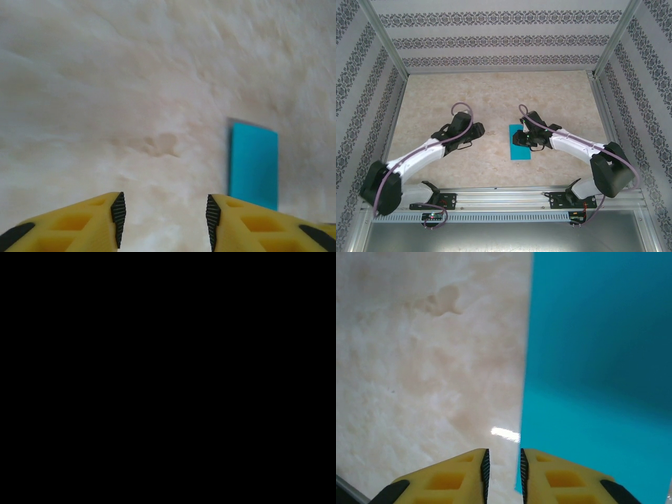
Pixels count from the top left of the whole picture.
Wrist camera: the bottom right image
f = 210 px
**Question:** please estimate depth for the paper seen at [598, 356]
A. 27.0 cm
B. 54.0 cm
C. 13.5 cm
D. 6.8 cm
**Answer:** C

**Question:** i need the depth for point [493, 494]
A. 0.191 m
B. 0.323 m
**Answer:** A

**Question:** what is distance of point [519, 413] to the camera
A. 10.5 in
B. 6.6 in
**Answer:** B

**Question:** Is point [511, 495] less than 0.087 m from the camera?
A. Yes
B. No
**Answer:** B

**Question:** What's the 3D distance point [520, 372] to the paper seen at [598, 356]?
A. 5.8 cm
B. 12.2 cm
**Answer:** A

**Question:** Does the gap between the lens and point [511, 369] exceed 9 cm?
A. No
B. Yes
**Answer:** B

